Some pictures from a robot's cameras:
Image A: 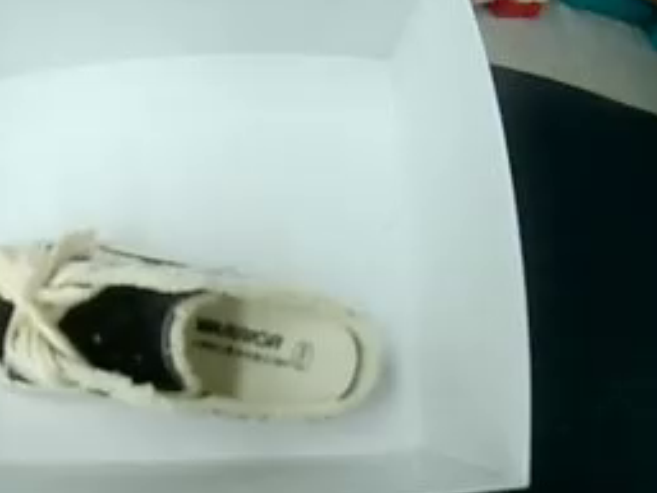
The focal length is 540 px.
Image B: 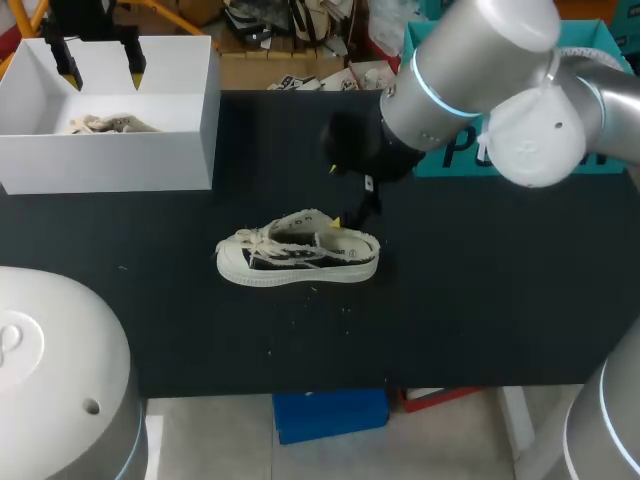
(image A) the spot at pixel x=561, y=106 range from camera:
0.435 m
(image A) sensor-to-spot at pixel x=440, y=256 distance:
0.316 m
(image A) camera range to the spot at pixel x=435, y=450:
0.310 m
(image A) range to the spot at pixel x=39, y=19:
0.304 m
